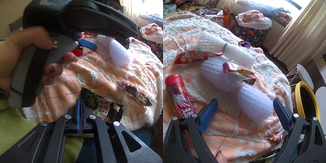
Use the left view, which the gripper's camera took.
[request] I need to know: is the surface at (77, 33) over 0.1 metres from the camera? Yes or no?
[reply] No.
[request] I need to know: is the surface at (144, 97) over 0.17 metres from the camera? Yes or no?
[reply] No.
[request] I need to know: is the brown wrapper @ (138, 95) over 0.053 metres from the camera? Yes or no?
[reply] Yes.
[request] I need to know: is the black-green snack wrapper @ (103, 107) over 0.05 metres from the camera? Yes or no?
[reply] Yes.
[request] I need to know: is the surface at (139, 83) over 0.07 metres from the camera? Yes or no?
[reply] Yes.
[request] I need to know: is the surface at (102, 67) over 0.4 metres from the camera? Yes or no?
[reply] No.
